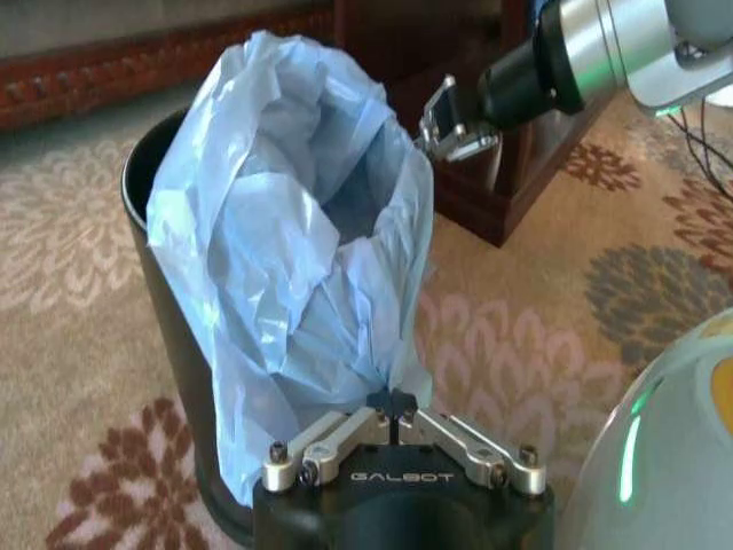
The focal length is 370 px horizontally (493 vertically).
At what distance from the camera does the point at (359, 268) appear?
21.6 cm
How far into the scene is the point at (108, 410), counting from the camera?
43.9 cm
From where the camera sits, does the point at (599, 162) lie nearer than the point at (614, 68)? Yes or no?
no
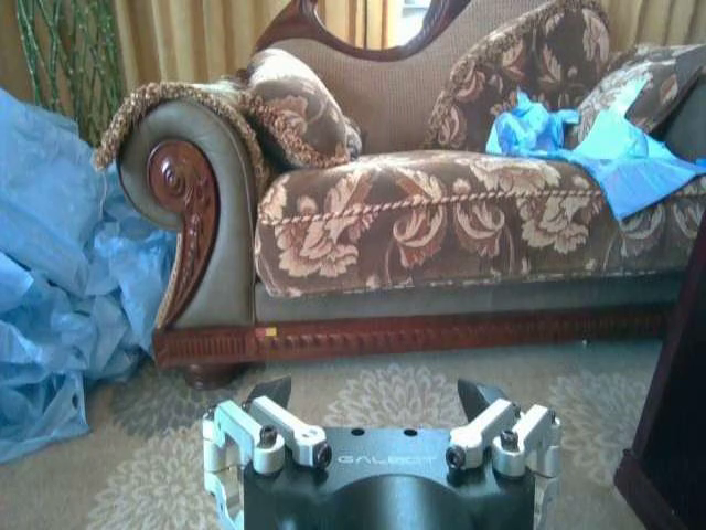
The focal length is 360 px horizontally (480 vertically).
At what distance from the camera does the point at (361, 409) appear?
99.0 cm
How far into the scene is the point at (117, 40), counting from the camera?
179.9 cm
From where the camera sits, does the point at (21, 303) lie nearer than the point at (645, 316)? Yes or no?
yes
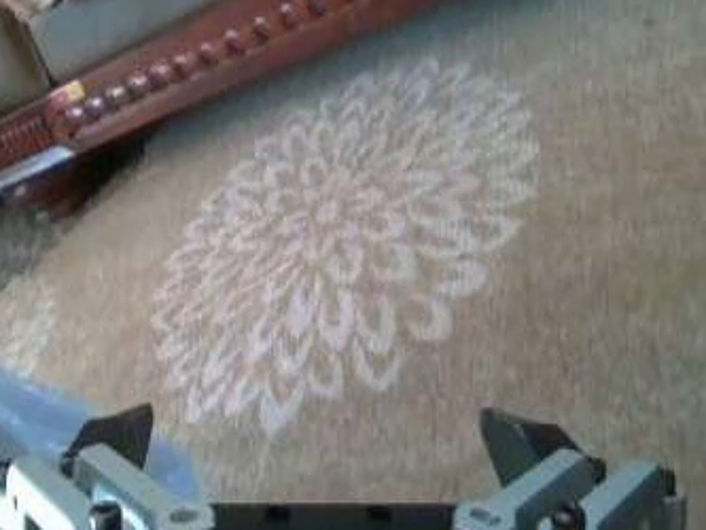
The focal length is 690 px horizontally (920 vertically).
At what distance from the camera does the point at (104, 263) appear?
92.0 cm
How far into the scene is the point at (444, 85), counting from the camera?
82.1 cm
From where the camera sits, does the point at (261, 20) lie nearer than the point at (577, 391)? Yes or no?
no
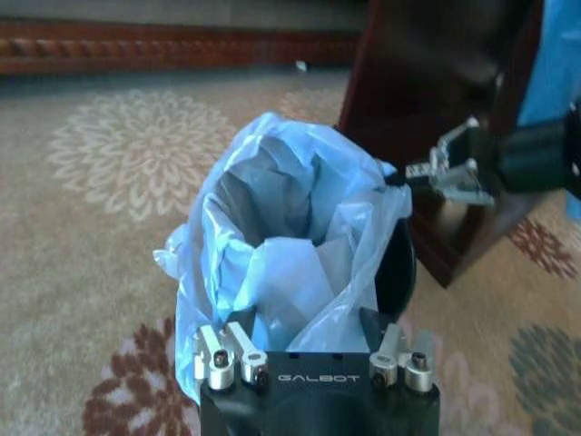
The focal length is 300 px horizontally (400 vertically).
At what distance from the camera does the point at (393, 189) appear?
34.0 cm
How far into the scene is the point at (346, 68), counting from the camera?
140.1 cm
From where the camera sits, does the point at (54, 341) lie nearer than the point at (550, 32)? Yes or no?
yes
